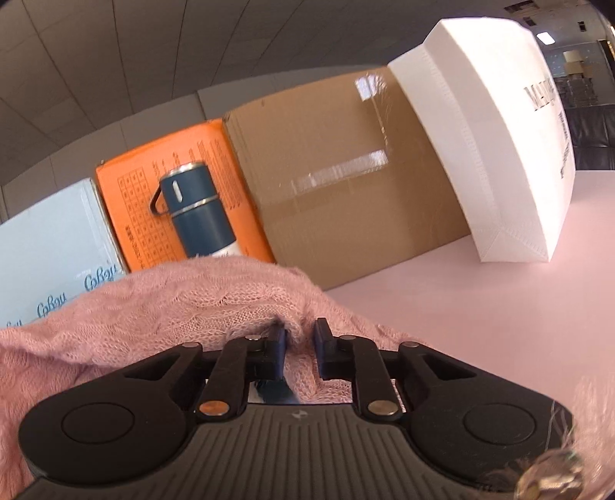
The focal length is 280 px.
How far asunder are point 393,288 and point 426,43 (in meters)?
0.293

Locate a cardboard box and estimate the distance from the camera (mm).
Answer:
(338, 181), 369 mm

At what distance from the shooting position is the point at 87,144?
2.994 m

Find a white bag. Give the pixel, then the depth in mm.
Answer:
[496, 154], 219 mm

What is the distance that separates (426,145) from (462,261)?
0.171 metres

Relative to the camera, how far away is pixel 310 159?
0.360 m

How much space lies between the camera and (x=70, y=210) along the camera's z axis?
297mm

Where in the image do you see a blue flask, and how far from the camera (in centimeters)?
(196,215), 31.1 centimeters

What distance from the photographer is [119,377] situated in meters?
0.060

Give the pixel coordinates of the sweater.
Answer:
(185,308)

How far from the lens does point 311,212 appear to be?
0.376 metres

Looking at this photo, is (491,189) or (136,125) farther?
(136,125)

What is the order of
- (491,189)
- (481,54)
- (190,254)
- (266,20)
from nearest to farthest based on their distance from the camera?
(481,54) < (491,189) < (190,254) < (266,20)

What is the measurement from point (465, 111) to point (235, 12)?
2.892m

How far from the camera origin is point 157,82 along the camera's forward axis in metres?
2.722

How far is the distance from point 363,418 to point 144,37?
297.0 cm

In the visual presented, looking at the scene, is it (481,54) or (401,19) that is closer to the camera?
(481,54)

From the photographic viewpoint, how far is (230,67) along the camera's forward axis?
3175 mm

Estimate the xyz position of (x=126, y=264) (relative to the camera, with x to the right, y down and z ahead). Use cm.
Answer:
(-24.0, 1.2, 35.4)

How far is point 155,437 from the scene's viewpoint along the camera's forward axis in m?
0.044

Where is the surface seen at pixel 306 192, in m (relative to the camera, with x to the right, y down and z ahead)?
(0.012, -0.083, 0.369)

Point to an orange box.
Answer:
[154,181]
